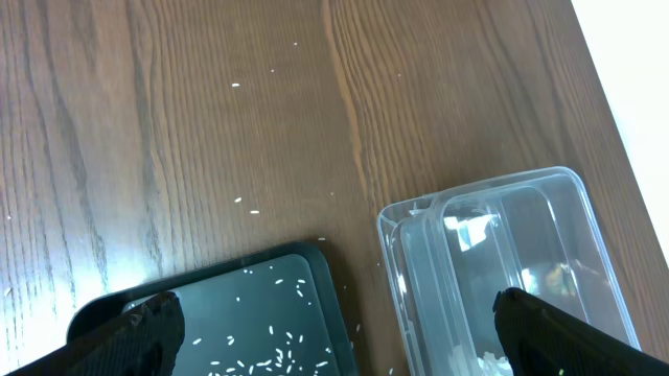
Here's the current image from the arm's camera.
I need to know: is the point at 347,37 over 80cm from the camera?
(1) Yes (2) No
(2) No
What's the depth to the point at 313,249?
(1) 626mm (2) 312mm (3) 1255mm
(2) 312mm
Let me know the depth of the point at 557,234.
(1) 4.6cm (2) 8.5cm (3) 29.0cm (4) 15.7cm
(3) 29.0cm
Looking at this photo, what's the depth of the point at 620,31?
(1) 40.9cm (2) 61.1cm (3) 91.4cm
(1) 40.9cm
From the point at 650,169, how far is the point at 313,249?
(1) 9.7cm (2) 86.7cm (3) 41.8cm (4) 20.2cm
(3) 41.8cm
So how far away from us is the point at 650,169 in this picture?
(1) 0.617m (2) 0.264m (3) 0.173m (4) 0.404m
(4) 0.404m
